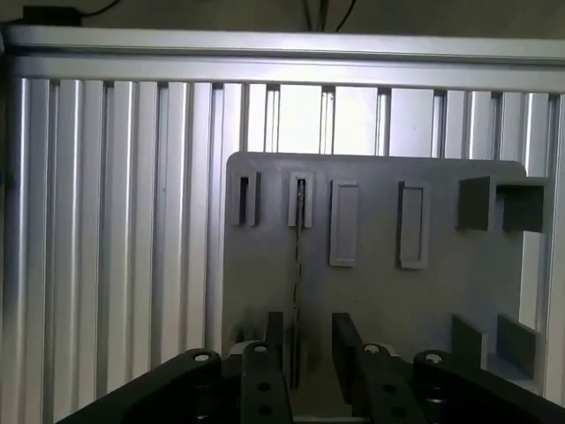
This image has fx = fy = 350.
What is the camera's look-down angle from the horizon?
89 deg.
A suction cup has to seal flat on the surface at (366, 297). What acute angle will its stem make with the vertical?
1 deg.
